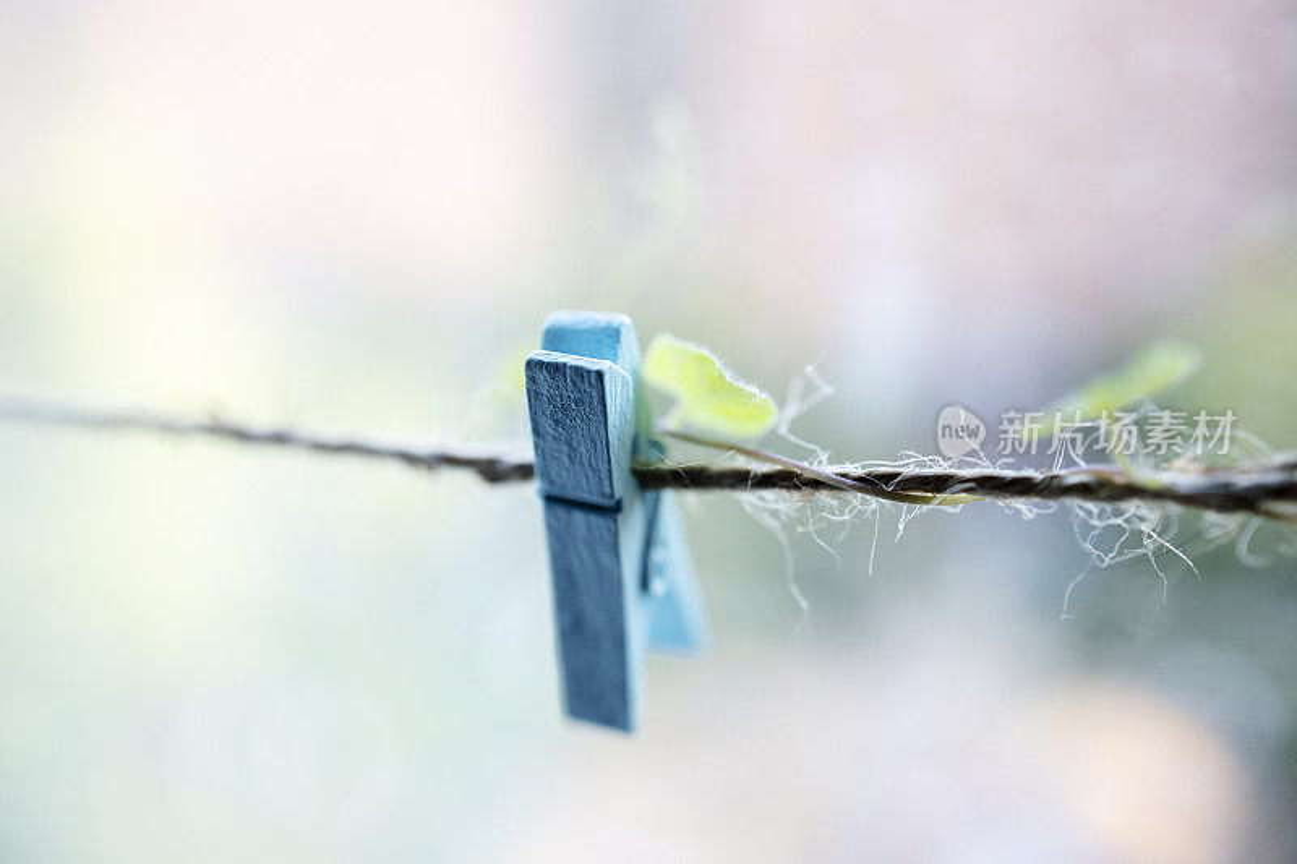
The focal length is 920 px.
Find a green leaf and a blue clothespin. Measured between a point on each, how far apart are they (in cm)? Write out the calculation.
Green leaf: at (1134, 380), depth ~ 7.3 cm
Blue clothespin: at (607, 519), depth ~ 8.1 cm
Difference in the image plane ~ 4.4 cm
Depth difference = 8.1 - 7.3 = 0.8 cm
Distance = sqrt(difference in the image plane**2 + depth difference**2) = sqrt(4.4**2 + 0.8**2) = 4.5 cm
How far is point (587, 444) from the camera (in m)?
0.075
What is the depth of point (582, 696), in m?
0.096
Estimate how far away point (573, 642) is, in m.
0.092
